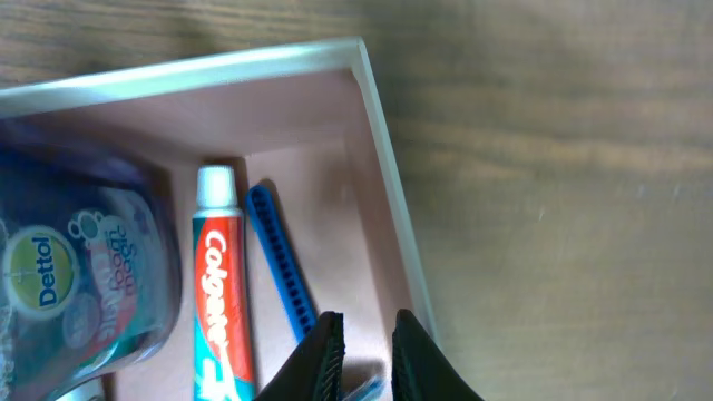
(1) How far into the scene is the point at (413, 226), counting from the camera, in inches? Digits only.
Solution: 7.4
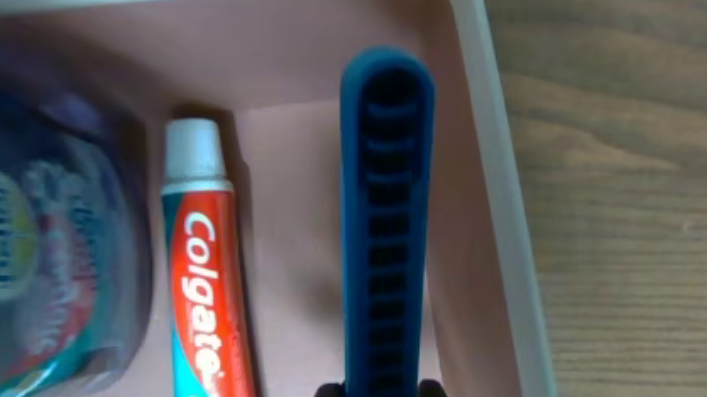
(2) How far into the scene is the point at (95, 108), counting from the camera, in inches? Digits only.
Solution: 6.7
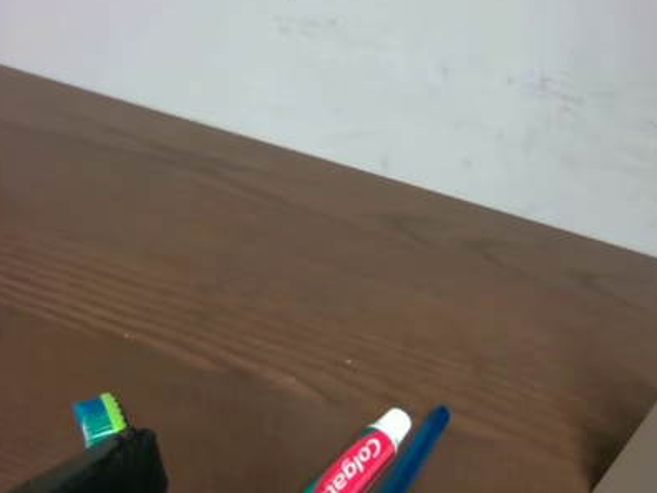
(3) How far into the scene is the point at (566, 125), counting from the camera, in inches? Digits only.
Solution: 21.4
